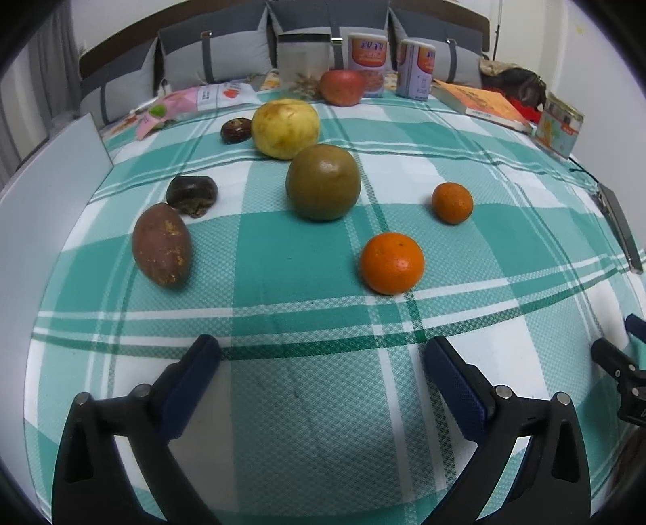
| camera range to the yellow fruit @ (284,128) | 7 in |
| the red apple @ (342,87) ↔ the green plaid cloth @ (315,404) distance | 14 in |
| less depth (the brown oval fruit @ (161,244) vs the red apple @ (342,87)) | The brown oval fruit |
| viewer distance to the surface at (120,385) | 4 in |
| camera range to the green-brown round fruit @ (323,181) | 5 in |
